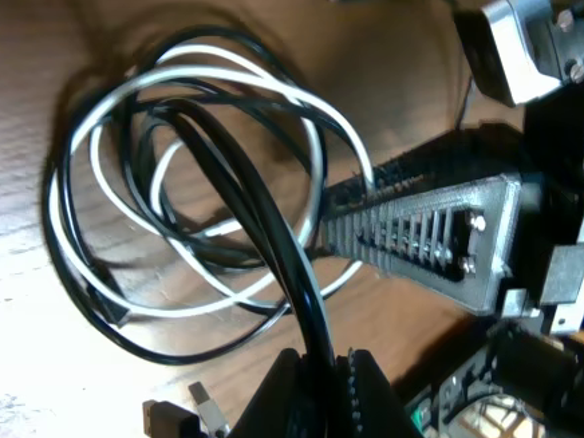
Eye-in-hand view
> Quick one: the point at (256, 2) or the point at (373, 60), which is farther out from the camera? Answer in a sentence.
Of the point at (373, 60) and the point at (256, 2), the one with the larger depth is the point at (373, 60).
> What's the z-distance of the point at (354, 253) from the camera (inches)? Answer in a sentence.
From the lens, the point at (354, 253) is about 7.3 inches away.
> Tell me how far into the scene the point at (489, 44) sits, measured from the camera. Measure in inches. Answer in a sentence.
Looking through the camera, the point at (489, 44) is about 6.2 inches away.
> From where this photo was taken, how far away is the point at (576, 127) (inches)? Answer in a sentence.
The z-distance from the camera to the point at (576, 127) is 6.1 inches.
